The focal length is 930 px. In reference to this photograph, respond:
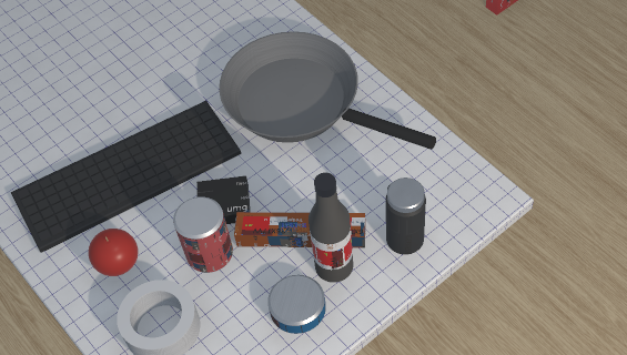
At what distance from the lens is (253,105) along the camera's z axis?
5.388 feet

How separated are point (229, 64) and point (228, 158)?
0.181 meters

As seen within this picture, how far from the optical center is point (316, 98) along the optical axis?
1.642 meters

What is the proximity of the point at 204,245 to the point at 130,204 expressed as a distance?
0.203 metres

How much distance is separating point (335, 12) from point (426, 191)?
1529 mm

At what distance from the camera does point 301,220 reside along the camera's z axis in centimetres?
146.1

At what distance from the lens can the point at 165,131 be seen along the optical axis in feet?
5.283

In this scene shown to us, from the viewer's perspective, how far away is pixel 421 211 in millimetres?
1360

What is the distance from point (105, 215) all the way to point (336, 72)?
1.552ft

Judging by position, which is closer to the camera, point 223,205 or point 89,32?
point 223,205

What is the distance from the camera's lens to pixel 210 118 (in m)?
1.617

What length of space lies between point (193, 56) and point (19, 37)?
0.336 meters

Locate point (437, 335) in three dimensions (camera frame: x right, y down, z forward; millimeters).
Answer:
(308, 392, 2284)

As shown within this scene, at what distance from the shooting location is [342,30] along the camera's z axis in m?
2.897

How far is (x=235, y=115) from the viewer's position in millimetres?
1601

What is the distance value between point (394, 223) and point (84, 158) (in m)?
0.554

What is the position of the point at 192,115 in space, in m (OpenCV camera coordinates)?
(-0.208, -0.106, 1.622)

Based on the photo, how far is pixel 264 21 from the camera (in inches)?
69.42

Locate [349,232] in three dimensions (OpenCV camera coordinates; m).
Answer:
(0.052, 0.080, 1.349)
